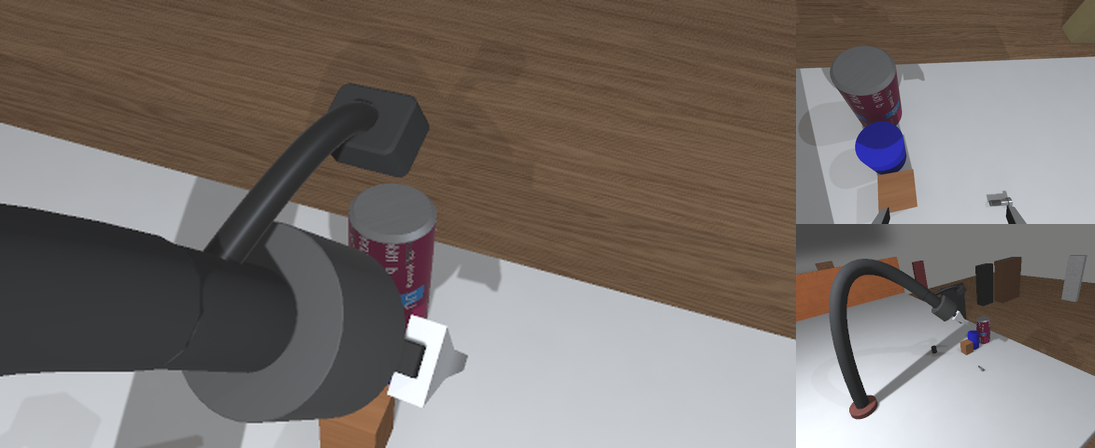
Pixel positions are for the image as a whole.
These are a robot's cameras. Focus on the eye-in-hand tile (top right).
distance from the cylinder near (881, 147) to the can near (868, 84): 2.8 inches
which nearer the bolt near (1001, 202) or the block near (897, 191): The block
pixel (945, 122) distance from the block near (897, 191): 5.4 inches
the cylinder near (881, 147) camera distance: 7.9 inches
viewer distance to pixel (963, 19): 68.6 inches
